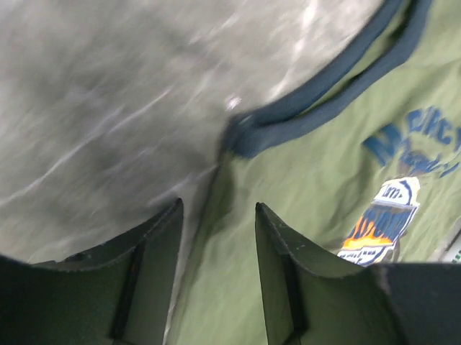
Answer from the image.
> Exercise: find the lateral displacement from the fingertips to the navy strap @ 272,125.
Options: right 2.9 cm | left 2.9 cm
right 2.9 cm
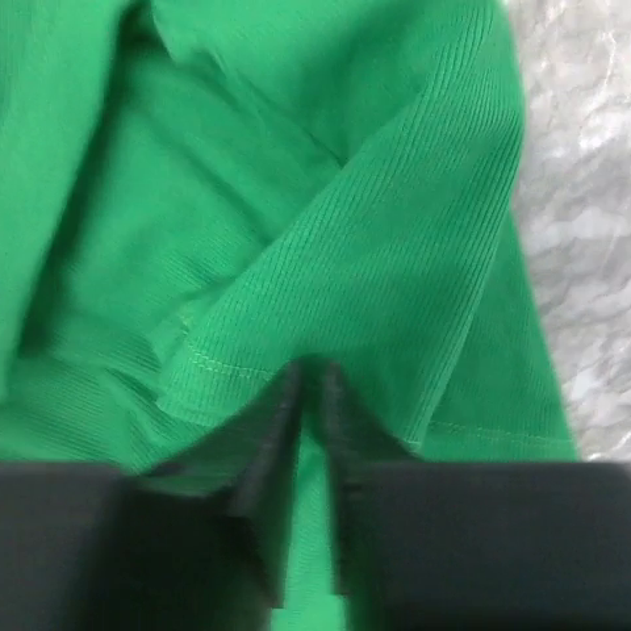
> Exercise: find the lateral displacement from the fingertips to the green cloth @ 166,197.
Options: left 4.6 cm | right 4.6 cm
left 4.6 cm
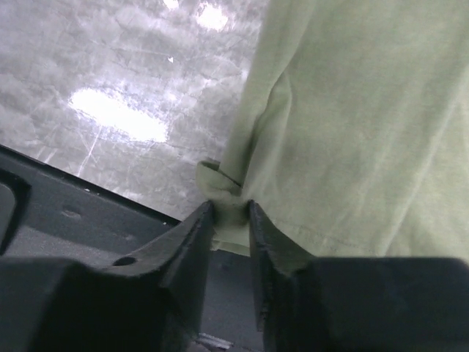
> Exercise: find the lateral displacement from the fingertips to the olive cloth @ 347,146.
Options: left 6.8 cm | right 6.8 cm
right 6.8 cm
